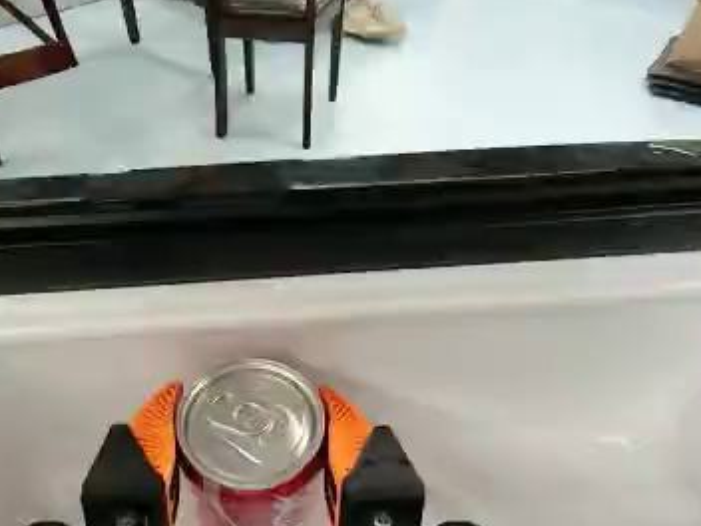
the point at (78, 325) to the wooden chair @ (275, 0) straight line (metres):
1.78
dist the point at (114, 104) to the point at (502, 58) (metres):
1.86
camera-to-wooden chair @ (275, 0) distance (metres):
1.68
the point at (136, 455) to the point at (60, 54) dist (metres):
1.85
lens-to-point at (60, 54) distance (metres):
1.55
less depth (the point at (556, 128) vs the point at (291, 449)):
point at (291, 449)
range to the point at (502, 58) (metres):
2.64
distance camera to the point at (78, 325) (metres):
0.15
